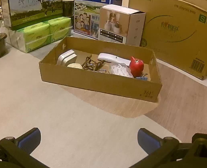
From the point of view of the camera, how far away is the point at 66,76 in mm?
389

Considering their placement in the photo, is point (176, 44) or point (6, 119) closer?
point (6, 119)

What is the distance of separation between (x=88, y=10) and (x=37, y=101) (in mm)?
495

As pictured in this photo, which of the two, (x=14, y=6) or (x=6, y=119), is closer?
(x=6, y=119)

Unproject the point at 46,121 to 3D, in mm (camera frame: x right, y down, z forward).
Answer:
(-128, 83, 309)

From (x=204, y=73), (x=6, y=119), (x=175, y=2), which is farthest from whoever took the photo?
(x=204, y=73)

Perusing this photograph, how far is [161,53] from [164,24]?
0.420ft

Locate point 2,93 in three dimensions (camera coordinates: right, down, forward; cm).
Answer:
(-28.5, 2.4, 35.6)

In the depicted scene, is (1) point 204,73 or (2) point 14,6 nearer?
(2) point 14,6

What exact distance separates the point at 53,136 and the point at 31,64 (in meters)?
0.305

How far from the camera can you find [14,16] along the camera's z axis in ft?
1.545

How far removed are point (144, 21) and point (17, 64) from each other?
1.698ft

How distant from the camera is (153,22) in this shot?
0.545 meters

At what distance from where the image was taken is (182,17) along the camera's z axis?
18.20 inches

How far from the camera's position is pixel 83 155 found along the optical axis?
260 millimetres

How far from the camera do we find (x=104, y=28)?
54.8cm

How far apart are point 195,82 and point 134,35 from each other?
0.300m

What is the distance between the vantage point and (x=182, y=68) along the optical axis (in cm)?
56.2

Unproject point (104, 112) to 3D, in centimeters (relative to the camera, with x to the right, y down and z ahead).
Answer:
(0.3, 6.7, 35.2)

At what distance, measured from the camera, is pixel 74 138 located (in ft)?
0.939

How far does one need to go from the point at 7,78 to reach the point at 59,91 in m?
0.197

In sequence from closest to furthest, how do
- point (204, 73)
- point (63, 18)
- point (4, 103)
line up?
point (4, 103) < point (204, 73) < point (63, 18)

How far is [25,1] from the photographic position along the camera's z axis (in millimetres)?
477
